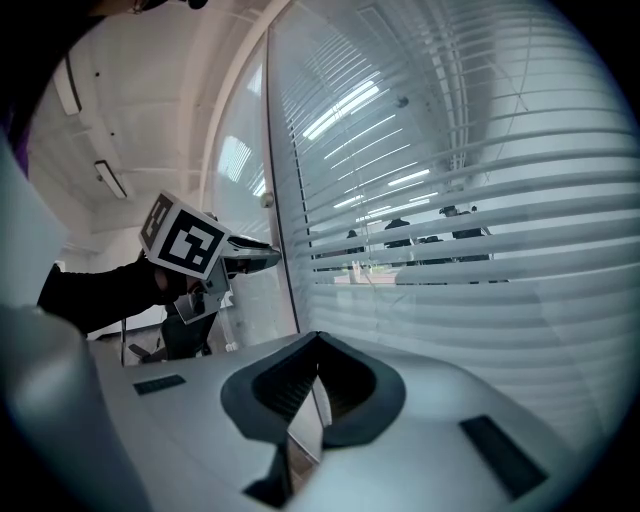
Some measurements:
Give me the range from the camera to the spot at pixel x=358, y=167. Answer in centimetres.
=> 16.8
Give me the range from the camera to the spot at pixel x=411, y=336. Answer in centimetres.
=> 14.6
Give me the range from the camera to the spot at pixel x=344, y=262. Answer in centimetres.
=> 20.6
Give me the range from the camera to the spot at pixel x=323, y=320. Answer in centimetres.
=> 25.1
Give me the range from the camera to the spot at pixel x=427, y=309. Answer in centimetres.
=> 13.2
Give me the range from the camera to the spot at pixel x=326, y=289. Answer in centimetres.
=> 23.8
